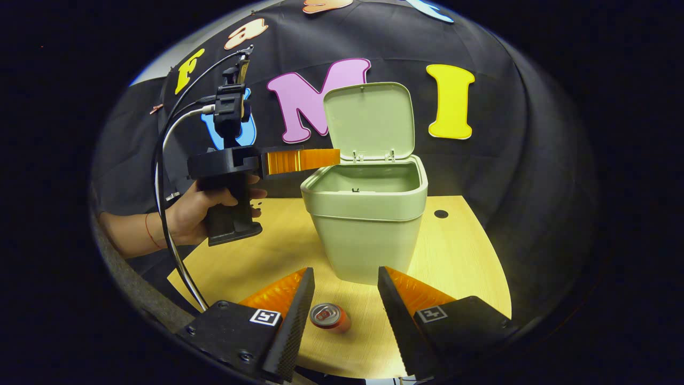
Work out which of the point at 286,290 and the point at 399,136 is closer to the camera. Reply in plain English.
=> Looks like the point at 286,290.
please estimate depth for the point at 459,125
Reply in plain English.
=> 39.4 cm or so.
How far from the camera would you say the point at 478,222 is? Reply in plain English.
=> It's 43.6 cm away.
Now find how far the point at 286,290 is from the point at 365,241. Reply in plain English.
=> Straight line: 16.7 cm.
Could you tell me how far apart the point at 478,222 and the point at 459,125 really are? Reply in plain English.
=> Roughly 36.4 cm.
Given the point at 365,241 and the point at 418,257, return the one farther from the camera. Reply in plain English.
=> I think the point at 418,257.
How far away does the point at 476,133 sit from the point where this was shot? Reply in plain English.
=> That's 39.1 cm.
